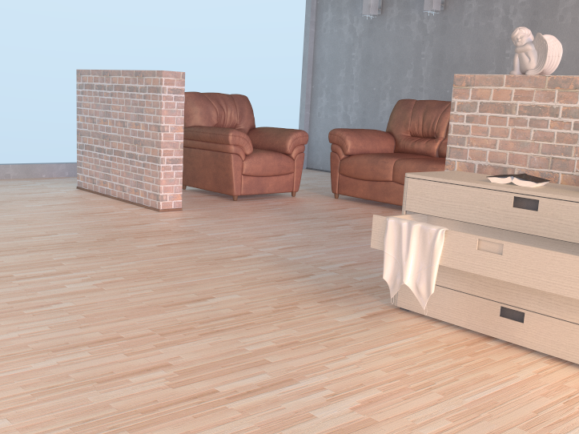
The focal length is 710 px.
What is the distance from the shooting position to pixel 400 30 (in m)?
8.19

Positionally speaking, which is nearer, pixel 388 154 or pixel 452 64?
pixel 388 154

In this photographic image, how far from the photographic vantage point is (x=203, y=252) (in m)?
4.12

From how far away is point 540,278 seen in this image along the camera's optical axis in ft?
7.94

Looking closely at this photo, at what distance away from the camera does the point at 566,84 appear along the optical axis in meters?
3.00

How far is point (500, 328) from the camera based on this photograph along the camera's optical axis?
9.14 feet

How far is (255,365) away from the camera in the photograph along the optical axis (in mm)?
2417

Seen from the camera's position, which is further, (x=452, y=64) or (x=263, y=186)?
(x=452, y=64)

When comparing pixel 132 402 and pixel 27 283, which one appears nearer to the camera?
pixel 132 402

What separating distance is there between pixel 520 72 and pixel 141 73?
3.17 meters

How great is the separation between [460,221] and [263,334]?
922mm

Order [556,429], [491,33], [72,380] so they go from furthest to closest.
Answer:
[491,33]
[72,380]
[556,429]

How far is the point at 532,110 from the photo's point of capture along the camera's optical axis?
3.12 meters

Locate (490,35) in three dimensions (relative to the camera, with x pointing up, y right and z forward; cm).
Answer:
(185, 205, 735)

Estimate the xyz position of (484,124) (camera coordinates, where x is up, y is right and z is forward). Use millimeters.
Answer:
(425, 896, 3303)

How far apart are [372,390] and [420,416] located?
0.70 feet

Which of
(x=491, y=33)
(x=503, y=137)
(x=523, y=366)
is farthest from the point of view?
(x=491, y=33)

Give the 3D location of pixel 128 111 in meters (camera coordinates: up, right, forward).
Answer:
(0.84, -1.28, 5.68)

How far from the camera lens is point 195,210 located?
5.58 meters

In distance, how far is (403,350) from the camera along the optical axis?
8.71ft

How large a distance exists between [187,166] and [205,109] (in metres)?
0.56

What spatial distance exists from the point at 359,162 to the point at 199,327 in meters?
3.89

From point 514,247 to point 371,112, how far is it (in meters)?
6.26
